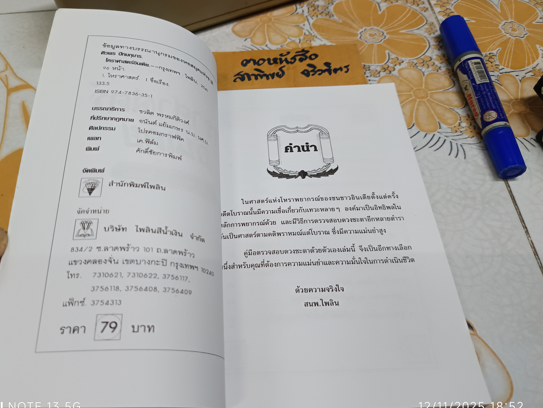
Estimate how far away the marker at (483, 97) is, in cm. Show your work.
Edges: (449, 16), (515, 177)
Physical size across the view ~ 12.1 cm
Size in the image = sqrt((515 - 449)**2 + (177 - 16)**2) = 174 px
Focal length ~ 420 px
Distance = focal length * physical size / size in the image = 420 * 12.1 / 174 = 29.2 cm
